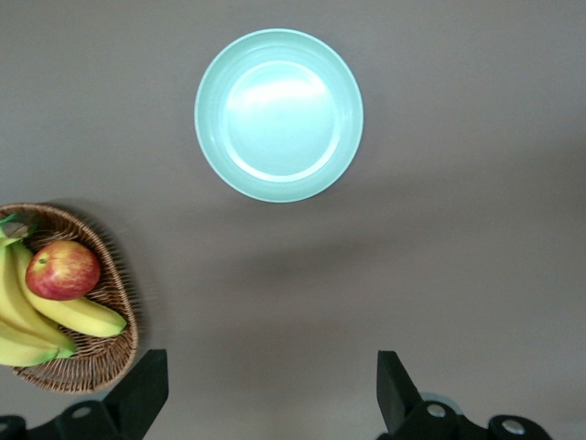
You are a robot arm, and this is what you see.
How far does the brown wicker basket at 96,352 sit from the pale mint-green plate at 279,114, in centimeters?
43.1 centimeters
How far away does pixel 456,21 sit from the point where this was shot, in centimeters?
41.3 centimeters
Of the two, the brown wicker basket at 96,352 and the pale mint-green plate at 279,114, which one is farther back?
The brown wicker basket
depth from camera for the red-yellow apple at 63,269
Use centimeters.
41.6 centimeters
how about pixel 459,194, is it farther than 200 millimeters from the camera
Yes
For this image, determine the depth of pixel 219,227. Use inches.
18.8 inches
